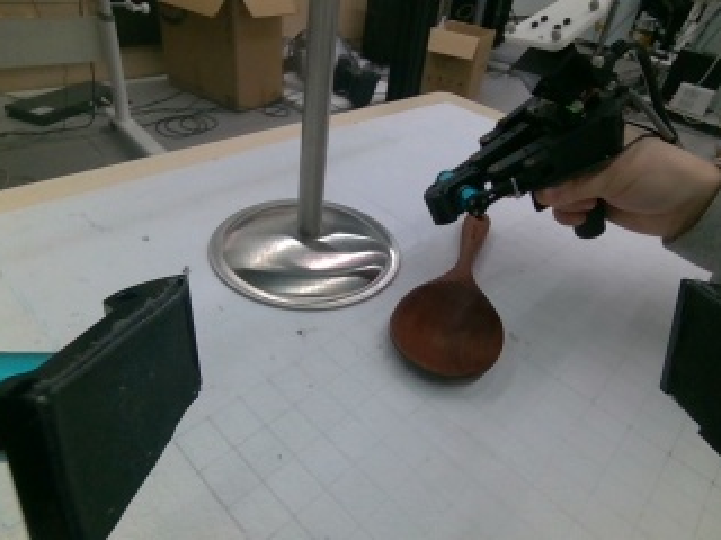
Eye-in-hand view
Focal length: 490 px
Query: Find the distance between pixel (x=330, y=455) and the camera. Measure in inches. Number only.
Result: 9.9
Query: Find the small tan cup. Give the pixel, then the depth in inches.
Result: no small tan cup in view
